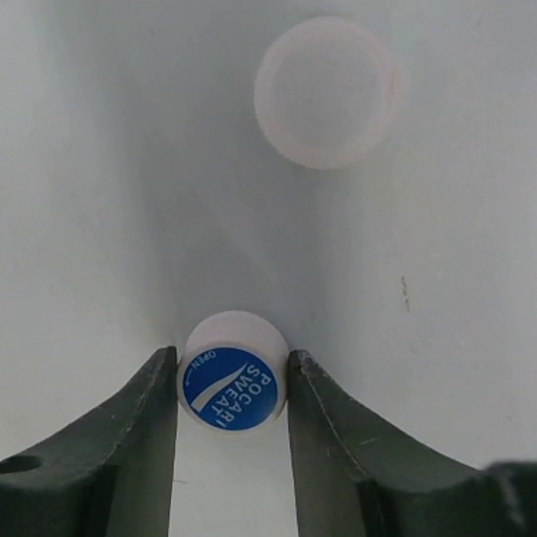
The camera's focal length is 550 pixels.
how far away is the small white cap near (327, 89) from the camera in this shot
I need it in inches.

Roughly 5.0 inches

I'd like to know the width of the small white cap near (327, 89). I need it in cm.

Roughly 3.3 centimeters

